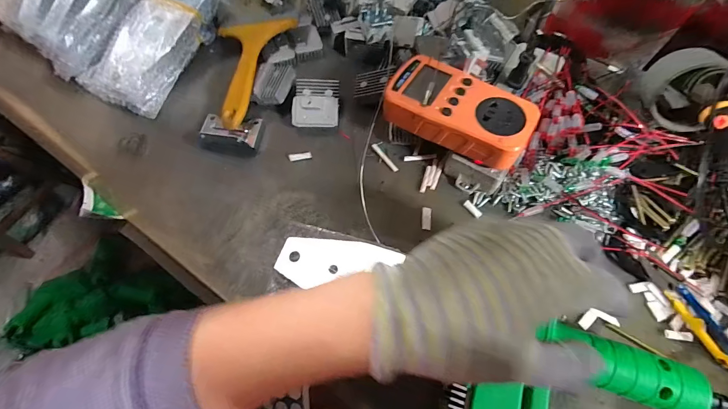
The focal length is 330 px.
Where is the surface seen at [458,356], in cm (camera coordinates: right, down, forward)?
(4.5, 7.3, 15.8)

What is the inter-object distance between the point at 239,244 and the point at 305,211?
0.07m

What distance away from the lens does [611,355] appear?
218 mm

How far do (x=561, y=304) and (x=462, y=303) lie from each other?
0.05m

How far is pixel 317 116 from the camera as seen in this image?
1.119ft

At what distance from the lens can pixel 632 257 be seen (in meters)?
0.29

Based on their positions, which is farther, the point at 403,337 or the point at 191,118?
the point at 191,118

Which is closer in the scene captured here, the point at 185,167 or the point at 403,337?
the point at 403,337

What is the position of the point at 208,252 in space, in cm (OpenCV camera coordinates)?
(-13.6, 4.2, 29.5)

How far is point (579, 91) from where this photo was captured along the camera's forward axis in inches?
13.34

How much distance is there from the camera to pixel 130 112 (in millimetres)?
354

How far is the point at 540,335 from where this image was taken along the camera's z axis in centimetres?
16.8

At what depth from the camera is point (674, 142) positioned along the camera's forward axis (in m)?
0.32

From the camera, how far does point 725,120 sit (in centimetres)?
25.0

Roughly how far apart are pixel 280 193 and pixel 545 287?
23.8cm

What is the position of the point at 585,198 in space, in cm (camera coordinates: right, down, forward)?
(21.0, -0.6, 30.9)

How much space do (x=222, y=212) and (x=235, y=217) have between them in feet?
0.04

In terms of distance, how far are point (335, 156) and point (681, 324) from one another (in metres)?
0.33

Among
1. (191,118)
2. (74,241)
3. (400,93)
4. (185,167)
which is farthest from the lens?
(74,241)

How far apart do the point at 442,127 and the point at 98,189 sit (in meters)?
0.33

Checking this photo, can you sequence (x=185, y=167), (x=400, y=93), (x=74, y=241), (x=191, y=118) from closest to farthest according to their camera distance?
1. (x=400, y=93)
2. (x=185, y=167)
3. (x=191, y=118)
4. (x=74, y=241)

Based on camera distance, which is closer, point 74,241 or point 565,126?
point 565,126

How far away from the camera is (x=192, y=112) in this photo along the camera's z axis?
1.188 ft
